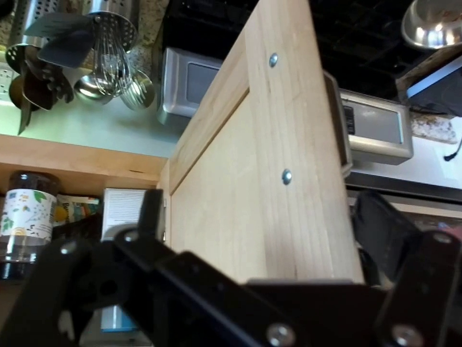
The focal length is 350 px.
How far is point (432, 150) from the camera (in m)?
1.31
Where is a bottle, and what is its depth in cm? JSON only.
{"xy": [30, 200], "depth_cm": 47.6}
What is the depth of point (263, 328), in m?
0.07
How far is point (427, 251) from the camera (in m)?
0.11
